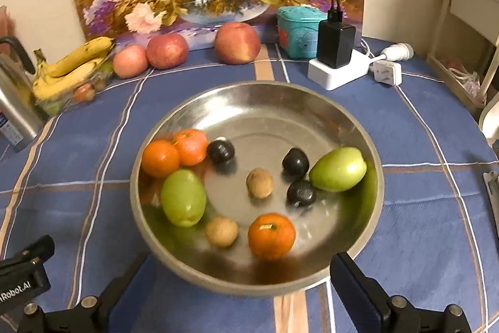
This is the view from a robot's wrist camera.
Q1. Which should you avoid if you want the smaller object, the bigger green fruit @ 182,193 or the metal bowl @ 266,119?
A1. The metal bowl

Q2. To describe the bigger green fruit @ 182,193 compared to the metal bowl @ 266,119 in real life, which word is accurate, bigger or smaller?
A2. Smaller

